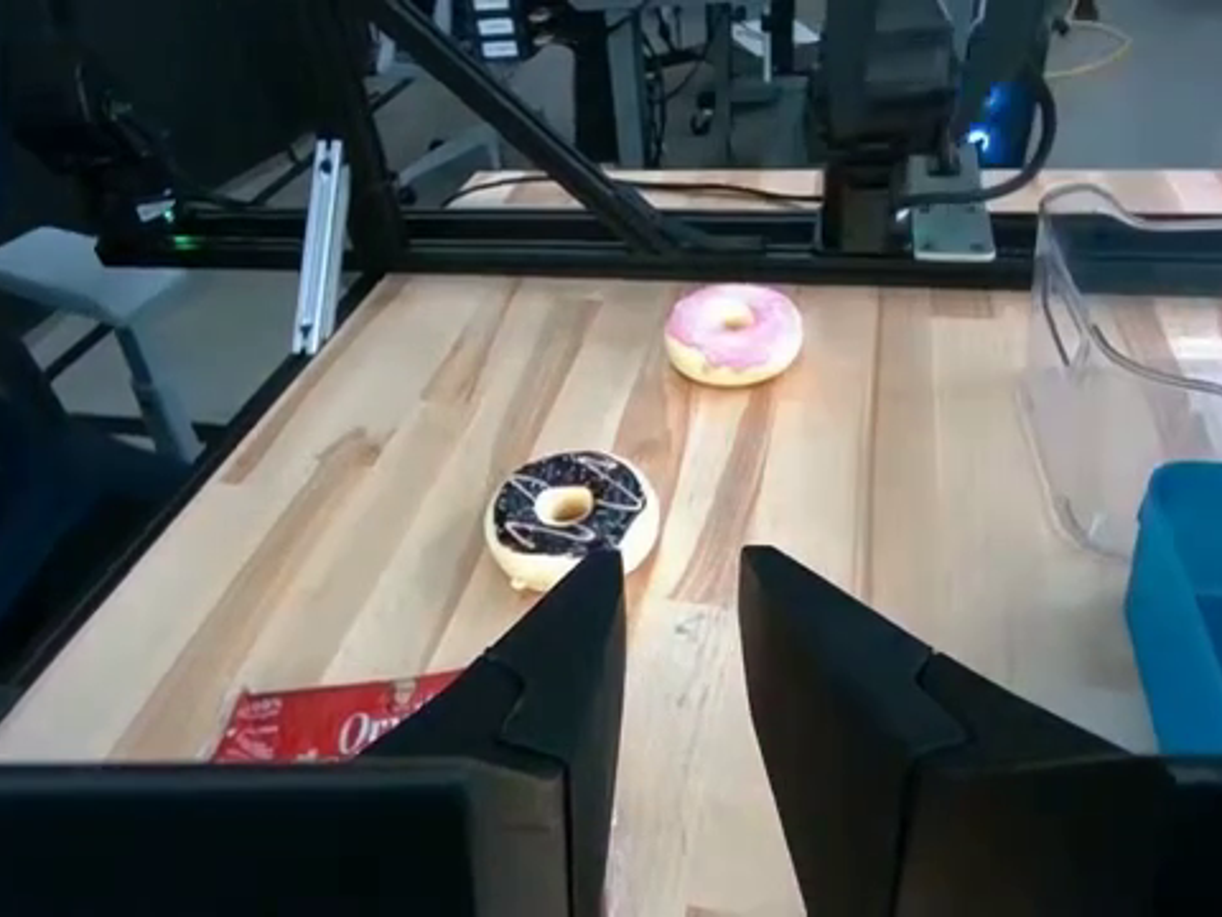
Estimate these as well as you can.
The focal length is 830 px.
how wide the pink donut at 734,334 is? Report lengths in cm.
8.0 cm.

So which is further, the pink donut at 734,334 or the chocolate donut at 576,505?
The pink donut.

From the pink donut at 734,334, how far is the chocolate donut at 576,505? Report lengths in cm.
16.0 cm.

